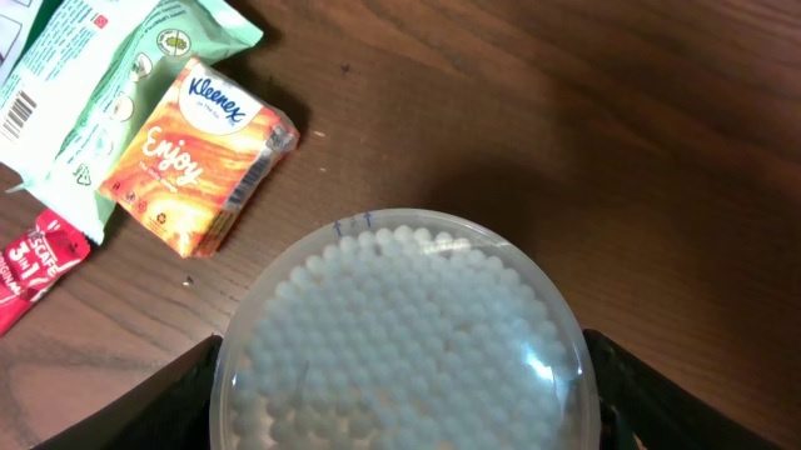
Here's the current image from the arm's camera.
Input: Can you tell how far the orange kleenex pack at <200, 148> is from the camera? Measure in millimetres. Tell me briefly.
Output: The orange kleenex pack at <200, 148> appears at a camera distance of 171 millimetres.
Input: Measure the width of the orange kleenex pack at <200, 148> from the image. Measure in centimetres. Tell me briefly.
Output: The true width of the orange kleenex pack at <200, 148> is 7.2 centimetres.
